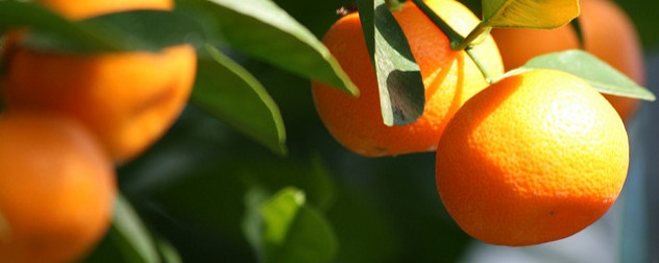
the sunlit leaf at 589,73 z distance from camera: 50.6 cm
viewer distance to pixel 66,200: 36.9 cm
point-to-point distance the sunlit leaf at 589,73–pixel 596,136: 6.0 cm
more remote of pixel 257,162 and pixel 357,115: pixel 257,162
